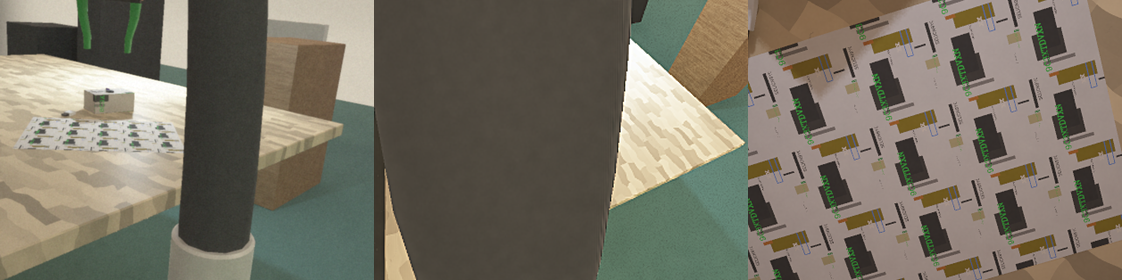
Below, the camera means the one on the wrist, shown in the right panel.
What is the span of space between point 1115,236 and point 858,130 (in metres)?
0.209

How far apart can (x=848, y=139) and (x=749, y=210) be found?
0.091 m

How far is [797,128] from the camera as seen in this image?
24.8 cm

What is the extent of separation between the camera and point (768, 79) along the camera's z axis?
0.786 feet

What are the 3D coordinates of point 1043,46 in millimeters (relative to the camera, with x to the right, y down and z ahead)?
(75, -65, 247)

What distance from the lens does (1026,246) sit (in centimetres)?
27.9

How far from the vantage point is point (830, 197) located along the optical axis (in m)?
0.261

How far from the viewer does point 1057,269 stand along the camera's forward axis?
28.5 centimetres

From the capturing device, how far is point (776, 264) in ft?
0.885

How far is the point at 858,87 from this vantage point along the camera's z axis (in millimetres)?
245

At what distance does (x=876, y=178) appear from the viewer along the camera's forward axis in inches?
10.23

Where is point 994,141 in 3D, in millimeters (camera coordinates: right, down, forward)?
(43, 1, 260)

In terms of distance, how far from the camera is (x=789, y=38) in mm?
235

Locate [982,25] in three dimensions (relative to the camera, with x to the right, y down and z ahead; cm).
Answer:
(3.2, -7.9, 24.1)
